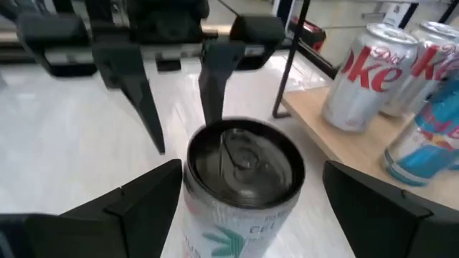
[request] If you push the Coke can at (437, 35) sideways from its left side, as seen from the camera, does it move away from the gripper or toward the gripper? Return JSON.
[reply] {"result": "away from the gripper"}
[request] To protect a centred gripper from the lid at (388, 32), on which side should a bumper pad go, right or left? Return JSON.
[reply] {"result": "right"}
